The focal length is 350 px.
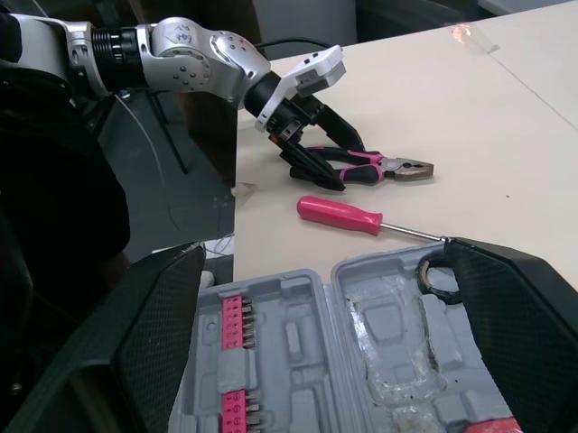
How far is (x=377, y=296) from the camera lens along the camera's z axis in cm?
29.0

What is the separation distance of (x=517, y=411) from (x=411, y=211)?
0.290 metres

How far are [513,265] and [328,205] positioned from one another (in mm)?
276

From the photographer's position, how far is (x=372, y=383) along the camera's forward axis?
0.245m

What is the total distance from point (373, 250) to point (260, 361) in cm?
14.0

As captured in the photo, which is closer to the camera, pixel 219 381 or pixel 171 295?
pixel 171 295

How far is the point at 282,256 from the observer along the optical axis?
339mm

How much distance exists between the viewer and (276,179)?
0.415m

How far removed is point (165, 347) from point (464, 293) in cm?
7.4

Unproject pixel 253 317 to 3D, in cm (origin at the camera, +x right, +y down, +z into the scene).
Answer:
(-3.1, 8.3, 29.0)

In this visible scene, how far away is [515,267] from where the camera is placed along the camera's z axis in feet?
0.234

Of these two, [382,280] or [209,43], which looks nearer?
[382,280]

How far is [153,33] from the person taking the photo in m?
0.332

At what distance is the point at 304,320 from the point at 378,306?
60mm

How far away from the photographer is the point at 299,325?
279mm

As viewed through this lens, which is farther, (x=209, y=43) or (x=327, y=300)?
(x=209, y=43)

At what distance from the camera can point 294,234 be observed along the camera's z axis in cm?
35.5

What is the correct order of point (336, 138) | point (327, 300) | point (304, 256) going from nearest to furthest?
point (327, 300), point (304, 256), point (336, 138)

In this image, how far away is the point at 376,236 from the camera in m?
0.336

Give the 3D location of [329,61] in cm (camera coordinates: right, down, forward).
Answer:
(3.5, -14.5, 33.1)

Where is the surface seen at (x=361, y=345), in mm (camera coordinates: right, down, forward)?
(52, 96, 264)

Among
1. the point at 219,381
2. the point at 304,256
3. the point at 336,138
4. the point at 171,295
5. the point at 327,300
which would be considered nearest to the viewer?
the point at 171,295

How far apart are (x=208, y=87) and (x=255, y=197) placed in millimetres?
126
